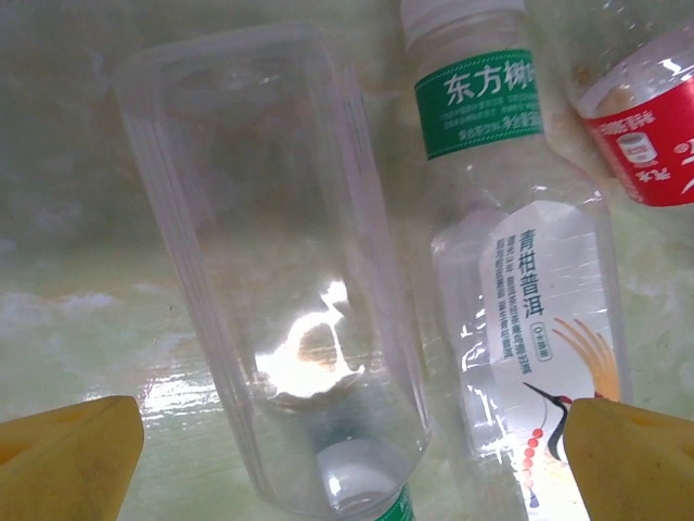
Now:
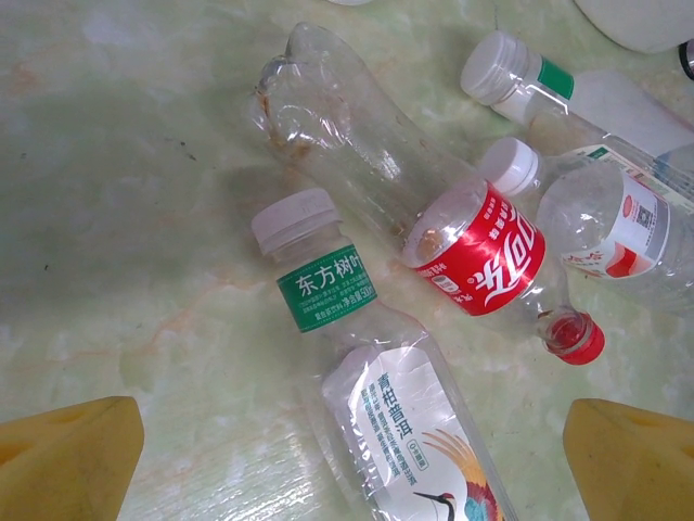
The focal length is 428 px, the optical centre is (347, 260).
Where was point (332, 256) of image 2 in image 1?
[505, 55]
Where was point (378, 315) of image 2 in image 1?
[542, 155]
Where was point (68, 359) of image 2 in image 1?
[159, 117]
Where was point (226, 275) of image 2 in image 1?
[353, 69]
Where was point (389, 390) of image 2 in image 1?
[530, 253]
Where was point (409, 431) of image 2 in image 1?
[538, 311]
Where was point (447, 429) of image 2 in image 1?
[589, 323]
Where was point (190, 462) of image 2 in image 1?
[267, 276]
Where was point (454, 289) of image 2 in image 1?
[648, 158]
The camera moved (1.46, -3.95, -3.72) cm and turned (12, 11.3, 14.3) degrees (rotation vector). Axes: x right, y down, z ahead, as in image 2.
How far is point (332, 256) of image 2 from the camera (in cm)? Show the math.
In image 1: (505, 55)
Lens distortion: small
With the camera's turn undone = (505, 55) rotated by (-12, -11.3, -14.3) degrees = (369, 143)
Disparity in y = 143 - 256 = -113 px
Pixels from centre = 143 - 260 = -117 px
Depth = (focal length * move down - pixels from centre * move ahead) / disparity = (428 * (-3.95) - (-117) * (-3.72)) / (-113) = (-1690.6 - 435.24) / (-113) = -2125.84 / (-113) = 18.8 cm
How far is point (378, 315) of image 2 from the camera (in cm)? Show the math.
In image 1: (542, 155)
Lens distortion: small
With the camera's turn undone = (542, 155) rotated by (-12, -11.3, -14.3) degrees = (425, 219)
Disparity in y = 219 - 315 = -96 px
Pixels from centre = 219 - 260 = -41 px
Depth = (focal length * move down - pixels from centre * move ahead) / disparity = (428 * (-3.95) - (-41) * (-3.72)) / (-96) = (-1690.6 - 152.52) / (-96) = -1843.12 / (-96) = 19.2 cm
